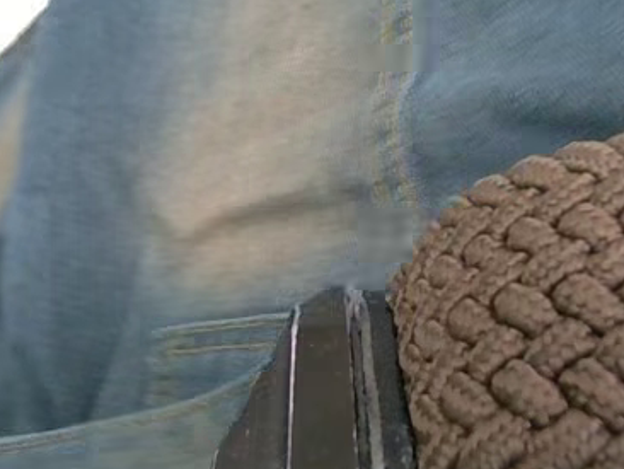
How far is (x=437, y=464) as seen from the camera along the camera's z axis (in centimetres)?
5.9

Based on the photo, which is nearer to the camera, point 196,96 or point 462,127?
point 462,127

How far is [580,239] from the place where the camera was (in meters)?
0.061

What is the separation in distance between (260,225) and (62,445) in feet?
0.275

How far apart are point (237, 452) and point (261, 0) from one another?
213mm

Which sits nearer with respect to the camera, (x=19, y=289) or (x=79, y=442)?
(x=79, y=442)

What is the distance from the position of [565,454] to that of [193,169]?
19.1 centimetres

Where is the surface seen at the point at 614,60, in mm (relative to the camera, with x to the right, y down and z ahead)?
(62, -35, 134)

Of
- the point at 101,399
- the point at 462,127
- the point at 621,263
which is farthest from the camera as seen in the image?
the point at 101,399

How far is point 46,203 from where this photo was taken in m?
0.259

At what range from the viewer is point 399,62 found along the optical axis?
0.186m

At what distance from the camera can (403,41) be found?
0.188 m

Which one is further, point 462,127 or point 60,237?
point 60,237

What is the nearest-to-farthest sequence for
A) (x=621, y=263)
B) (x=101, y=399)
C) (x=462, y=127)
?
1. (x=621, y=263)
2. (x=462, y=127)
3. (x=101, y=399)

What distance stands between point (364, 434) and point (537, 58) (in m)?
0.113

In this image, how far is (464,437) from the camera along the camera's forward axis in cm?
5.8

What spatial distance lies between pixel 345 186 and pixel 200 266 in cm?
5.3

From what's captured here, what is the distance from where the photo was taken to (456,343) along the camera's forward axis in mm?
63

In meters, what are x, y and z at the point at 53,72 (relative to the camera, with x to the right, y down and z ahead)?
(-0.108, -0.068, 0.293)

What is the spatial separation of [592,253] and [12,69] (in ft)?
1.302

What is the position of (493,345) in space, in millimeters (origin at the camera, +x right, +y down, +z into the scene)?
(17, 10, 60)

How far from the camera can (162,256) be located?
214mm

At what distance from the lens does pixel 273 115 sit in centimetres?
21.9
